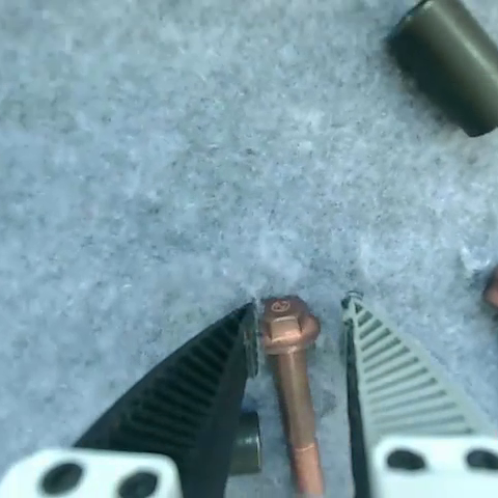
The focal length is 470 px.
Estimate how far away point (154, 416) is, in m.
0.090
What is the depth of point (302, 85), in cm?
12.5
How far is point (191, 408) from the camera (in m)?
0.093
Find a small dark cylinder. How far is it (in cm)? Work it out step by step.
Position in the image: (248, 451)
Edge pixels: (245, 411), (245, 474)
Apparent span = 474 − 411 = 63 px
Physical span ≈ 1.8 cm
Depth = focal length × physical span / apparent span = 470 × 1.8 / 63 = 13.4 cm
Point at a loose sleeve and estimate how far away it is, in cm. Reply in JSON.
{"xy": [461, 64], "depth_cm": 11.2}
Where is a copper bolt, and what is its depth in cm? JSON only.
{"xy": [288, 324], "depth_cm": 12.9}
